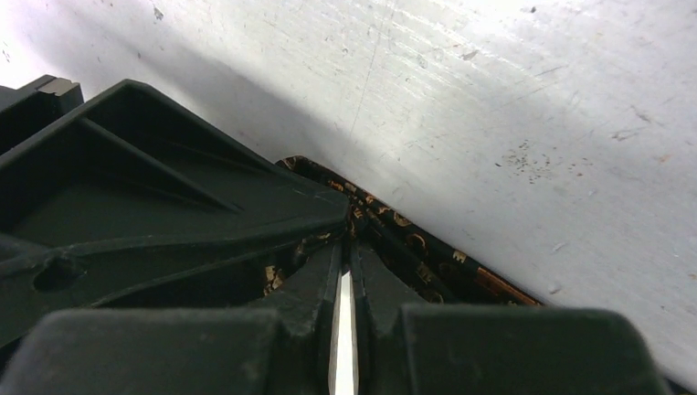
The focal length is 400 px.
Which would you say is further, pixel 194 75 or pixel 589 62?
pixel 194 75

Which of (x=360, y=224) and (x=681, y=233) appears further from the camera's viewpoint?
(x=360, y=224)

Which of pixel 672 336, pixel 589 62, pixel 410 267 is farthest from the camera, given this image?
pixel 410 267

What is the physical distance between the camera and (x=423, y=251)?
131mm

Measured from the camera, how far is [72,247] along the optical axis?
0.278ft

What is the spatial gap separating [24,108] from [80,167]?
22 millimetres

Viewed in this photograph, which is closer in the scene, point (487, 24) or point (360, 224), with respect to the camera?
point (487, 24)

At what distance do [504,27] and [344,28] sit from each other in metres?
0.042

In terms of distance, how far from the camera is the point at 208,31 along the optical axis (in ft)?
0.452

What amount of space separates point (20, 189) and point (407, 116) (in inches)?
3.85

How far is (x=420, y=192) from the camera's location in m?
0.123

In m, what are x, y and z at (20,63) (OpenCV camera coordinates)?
(-0.217, -0.088, 0.261)

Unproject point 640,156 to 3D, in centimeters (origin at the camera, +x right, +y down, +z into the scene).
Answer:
(6.2, -0.9, 8.2)

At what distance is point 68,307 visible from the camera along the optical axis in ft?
0.288

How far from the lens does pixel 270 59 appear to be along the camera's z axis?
0.128m

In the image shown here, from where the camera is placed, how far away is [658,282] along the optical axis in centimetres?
9.5

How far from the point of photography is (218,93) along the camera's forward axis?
0.154 m

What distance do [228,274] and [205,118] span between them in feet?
0.259

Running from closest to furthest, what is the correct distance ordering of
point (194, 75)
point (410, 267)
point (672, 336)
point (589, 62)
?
1. point (589, 62)
2. point (672, 336)
3. point (410, 267)
4. point (194, 75)

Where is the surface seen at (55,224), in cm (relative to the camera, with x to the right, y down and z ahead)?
(-7.3, 0.7, 9.8)

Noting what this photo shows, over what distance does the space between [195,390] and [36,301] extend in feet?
0.243

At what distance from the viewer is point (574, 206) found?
3.81 inches

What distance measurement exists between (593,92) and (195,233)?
0.333 ft
